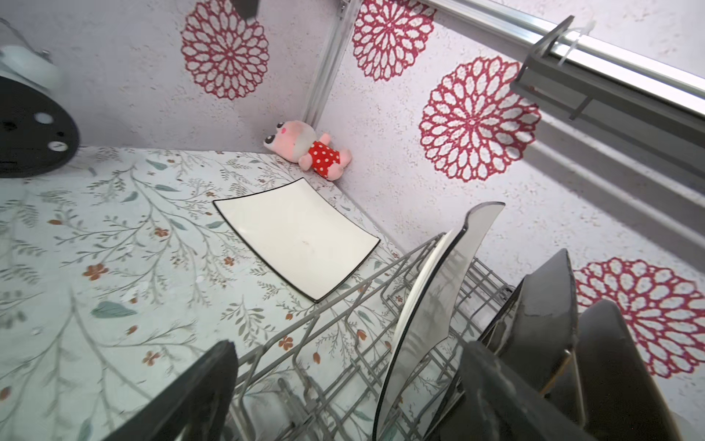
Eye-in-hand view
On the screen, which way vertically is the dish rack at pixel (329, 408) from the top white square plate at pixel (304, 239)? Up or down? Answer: Down
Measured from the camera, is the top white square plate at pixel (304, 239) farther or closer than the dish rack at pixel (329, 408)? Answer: Farther
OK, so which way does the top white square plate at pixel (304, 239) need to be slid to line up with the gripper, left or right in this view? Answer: Right
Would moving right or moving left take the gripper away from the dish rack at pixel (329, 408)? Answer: Right
